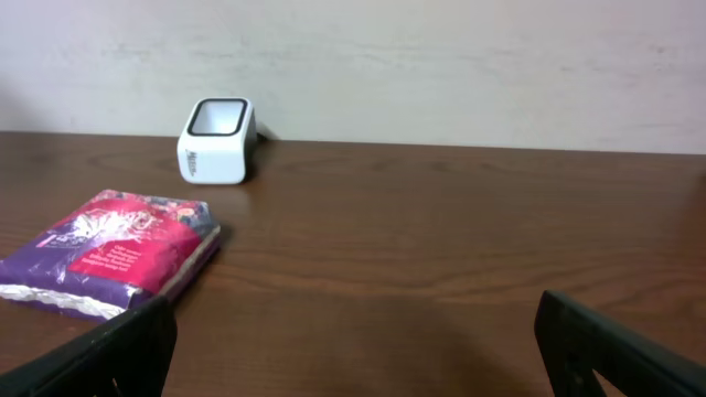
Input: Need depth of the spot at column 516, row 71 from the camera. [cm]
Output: 53.5 cm
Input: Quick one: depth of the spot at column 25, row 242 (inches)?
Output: 14.9 in
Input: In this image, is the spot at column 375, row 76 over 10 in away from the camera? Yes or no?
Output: yes
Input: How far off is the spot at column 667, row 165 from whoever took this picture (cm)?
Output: 54.7 cm
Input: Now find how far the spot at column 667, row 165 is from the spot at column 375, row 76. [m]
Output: 0.472 m
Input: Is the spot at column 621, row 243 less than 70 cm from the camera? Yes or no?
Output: yes
